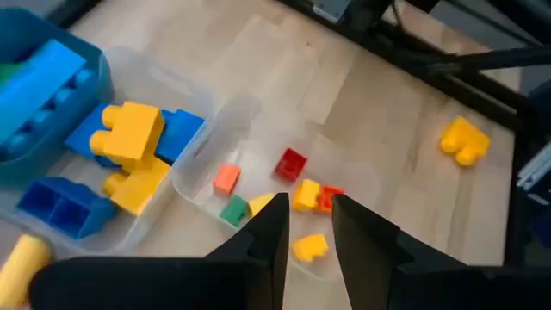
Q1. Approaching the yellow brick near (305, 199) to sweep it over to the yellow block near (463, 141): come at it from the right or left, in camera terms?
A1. Left

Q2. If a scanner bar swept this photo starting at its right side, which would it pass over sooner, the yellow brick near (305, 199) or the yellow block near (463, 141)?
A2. The yellow block

